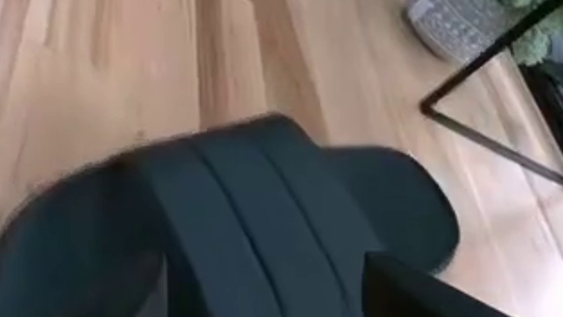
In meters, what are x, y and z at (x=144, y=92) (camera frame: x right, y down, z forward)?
(-0.063, -0.030, 0.266)

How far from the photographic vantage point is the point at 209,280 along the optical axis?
0.543 ft

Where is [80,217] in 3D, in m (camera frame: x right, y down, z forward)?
(-0.061, 0.018, 0.172)

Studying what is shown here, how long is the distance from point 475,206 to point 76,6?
0.937 feet

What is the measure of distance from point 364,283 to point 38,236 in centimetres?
10.4

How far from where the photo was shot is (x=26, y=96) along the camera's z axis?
0.221 meters

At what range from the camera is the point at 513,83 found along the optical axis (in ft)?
2.018

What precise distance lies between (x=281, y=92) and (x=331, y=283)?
173 mm

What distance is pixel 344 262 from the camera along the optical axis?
18.8 centimetres

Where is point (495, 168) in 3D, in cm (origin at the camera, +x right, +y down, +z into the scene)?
(16.2, 0.8, 46.8)

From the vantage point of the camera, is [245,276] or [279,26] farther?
[279,26]

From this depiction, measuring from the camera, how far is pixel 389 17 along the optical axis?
20.06 inches

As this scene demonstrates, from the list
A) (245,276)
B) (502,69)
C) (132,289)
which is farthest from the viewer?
(502,69)

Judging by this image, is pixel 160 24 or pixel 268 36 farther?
pixel 268 36

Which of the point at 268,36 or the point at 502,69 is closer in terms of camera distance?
the point at 268,36

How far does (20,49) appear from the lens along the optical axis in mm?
232

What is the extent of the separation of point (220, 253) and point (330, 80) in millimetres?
230

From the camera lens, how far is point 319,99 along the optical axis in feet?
1.183

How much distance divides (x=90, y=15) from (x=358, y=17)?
25.0cm

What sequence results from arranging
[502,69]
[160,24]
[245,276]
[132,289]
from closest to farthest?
[132,289] → [245,276] → [160,24] → [502,69]

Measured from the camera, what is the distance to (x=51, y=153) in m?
0.213

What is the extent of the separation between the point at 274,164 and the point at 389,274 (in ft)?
0.347

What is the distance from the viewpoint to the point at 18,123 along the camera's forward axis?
0.694 feet
